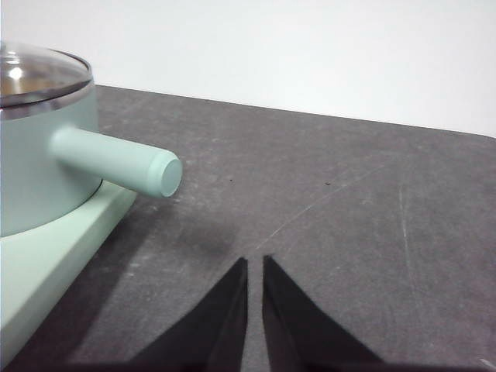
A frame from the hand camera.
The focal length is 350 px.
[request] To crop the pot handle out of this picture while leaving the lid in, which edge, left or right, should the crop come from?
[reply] right
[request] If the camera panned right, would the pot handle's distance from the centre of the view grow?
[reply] yes
